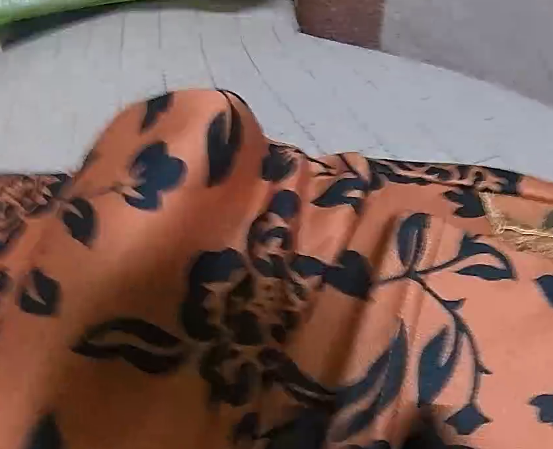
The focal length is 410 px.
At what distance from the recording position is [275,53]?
0.299 metres

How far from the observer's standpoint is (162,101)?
139mm

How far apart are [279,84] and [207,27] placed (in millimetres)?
137

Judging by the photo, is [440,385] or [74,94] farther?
[74,94]

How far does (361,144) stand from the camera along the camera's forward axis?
8.61 inches

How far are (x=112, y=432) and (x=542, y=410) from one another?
0.122 metres

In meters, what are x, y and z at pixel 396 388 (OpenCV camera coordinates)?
(0.031, 0.043, 0.097)

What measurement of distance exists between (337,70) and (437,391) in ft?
0.800

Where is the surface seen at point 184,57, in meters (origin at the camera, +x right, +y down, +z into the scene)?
(-0.076, -0.133, 0.298)

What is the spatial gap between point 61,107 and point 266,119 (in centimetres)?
15.7

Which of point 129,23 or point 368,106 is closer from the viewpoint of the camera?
point 368,106

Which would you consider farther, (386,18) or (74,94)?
(386,18)

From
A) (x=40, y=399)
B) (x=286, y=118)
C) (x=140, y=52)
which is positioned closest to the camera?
(x=40, y=399)

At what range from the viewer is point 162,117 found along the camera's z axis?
133 mm

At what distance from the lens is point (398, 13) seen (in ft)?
1.179

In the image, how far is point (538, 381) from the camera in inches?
3.73

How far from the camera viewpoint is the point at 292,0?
1.324ft

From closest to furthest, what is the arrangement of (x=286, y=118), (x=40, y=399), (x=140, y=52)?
(x=40, y=399) < (x=286, y=118) < (x=140, y=52)

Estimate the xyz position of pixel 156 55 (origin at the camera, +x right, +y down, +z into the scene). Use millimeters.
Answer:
(-101, -138, 302)

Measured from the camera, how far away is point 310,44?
31.5 cm

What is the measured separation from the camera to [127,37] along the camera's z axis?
33.4 cm

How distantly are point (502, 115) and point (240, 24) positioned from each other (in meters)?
0.238

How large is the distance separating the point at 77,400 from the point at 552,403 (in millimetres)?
134
